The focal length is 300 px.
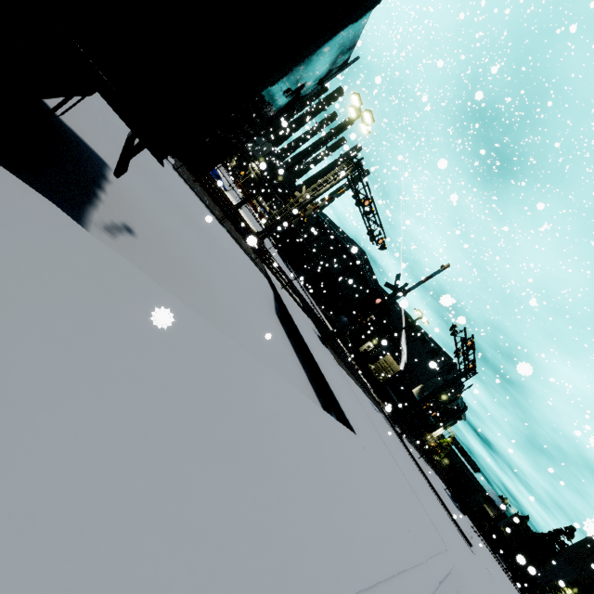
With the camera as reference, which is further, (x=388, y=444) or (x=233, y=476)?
(x=388, y=444)

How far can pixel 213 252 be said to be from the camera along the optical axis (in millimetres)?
7922

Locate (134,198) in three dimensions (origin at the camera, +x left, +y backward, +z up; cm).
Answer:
(287, -523, 174)

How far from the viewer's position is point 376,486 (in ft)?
18.7

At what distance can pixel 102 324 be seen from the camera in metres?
1.84

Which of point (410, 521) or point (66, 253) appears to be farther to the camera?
point (410, 521)

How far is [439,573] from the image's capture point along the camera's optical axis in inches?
227

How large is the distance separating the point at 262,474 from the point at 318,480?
1269mm

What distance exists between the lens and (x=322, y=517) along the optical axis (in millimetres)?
2865

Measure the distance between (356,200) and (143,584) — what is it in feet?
78.6

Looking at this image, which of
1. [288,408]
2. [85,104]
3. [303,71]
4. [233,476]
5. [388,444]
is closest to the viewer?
[233,476]

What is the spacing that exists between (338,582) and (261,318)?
6225mm

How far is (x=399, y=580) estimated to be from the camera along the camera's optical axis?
354 centimetres

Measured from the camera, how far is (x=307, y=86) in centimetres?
392

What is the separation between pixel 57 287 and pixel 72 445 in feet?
3.05

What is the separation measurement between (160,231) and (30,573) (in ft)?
16.9

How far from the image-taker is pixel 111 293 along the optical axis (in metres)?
2.14

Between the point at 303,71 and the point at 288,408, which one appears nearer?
the point at 303,71

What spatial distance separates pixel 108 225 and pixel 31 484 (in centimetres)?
347

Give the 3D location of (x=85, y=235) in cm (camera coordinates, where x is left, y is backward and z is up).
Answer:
(162, -229, 47)

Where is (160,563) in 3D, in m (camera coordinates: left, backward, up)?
(0.58, -1.26, -1.13)

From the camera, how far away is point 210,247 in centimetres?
793

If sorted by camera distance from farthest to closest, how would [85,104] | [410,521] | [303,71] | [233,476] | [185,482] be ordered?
[410,521]
[85,104]
[303,71]
[233,476]
[185,482]
